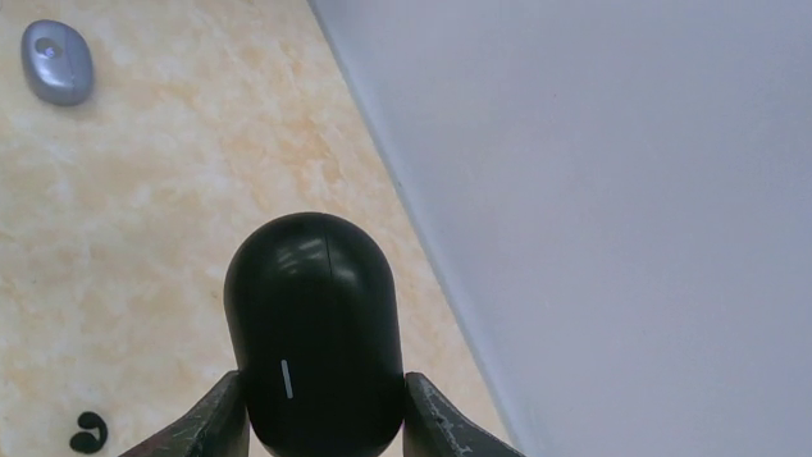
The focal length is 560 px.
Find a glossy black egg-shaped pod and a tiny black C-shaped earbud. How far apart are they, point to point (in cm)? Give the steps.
Glossy black egg-shaped pod: pixel (309, 288), depth ≈ 11.7 cm
Tiny black C-shaped earbud: pixel (86, 444), depth ≈ 35.3 cm
Offset in the image plane ≈ 18.3 cm
Depth offset = 35.3 - 11.7 = 23.6 cm
Straight-line distance = √(offset in the image plane² + depth offset²) = √(18.3² + 23.6²) = 29.9 cm
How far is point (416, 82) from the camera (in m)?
0.60
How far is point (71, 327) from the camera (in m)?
0.38
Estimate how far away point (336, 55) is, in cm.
65.5
